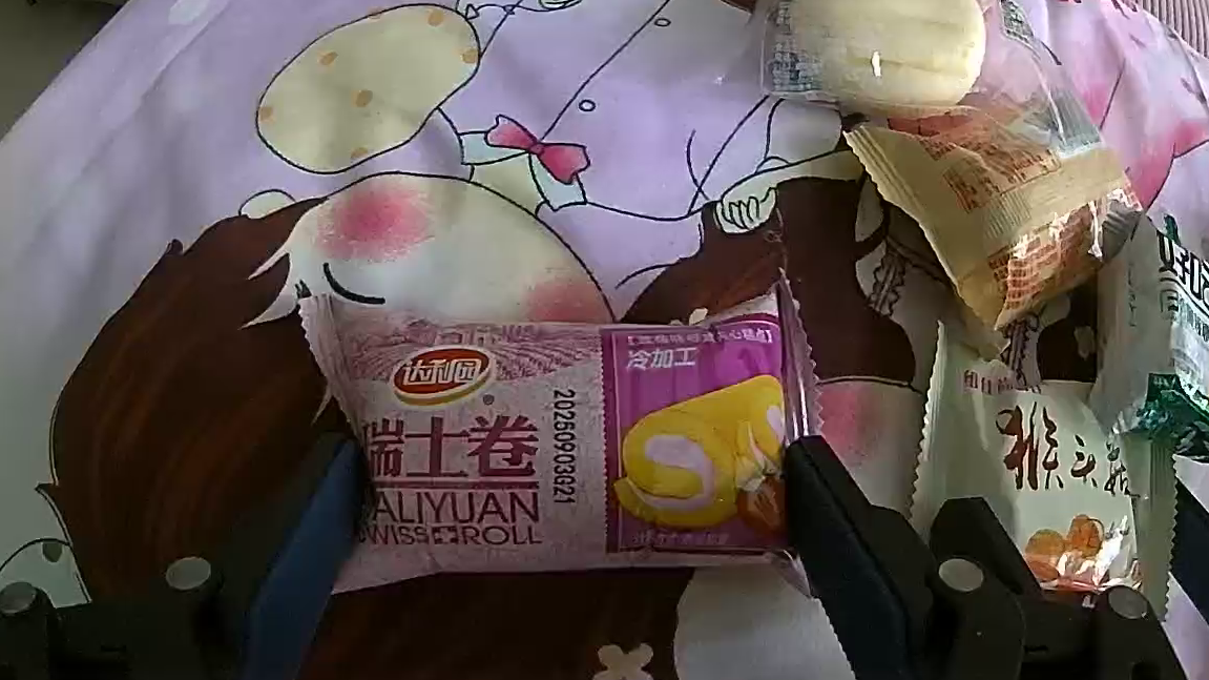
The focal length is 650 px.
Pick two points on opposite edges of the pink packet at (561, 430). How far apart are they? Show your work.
Physical size ≈ 4.4 cm
Edges: (554, 324), (571, 569)
Size in pixels = √((571 - 554)² + (569 - 324)²) = 246 px
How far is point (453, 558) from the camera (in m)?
0.103
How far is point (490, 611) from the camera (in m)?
0.118
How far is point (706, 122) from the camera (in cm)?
16.4
